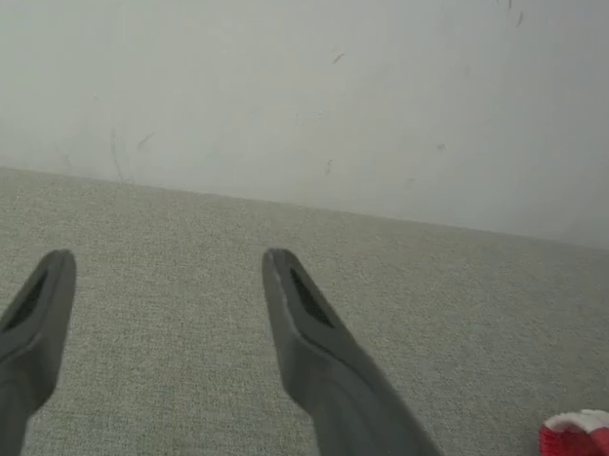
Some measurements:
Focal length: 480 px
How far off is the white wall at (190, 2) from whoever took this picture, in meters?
0.478 meters

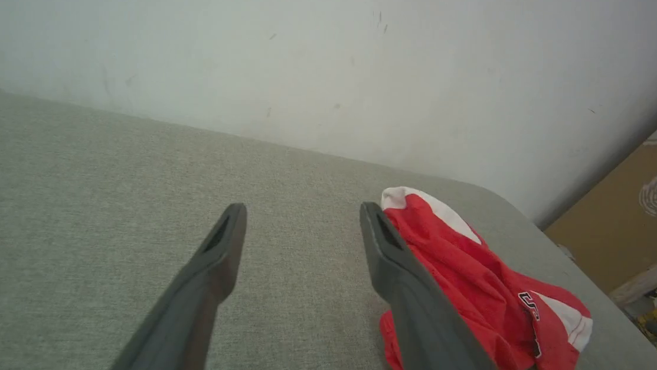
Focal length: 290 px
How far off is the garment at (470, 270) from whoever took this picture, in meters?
0.246 meters

